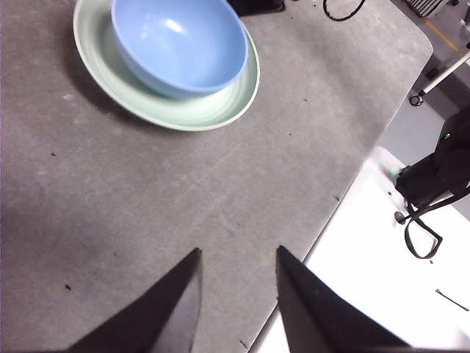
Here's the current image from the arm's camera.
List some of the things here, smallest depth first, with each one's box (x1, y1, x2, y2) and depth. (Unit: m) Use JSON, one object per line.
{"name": "light green plate", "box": [73, 0, 259, 131], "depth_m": 0.368}
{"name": "blue bowl", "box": [112, 0, 248, 99], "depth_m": 0.414}

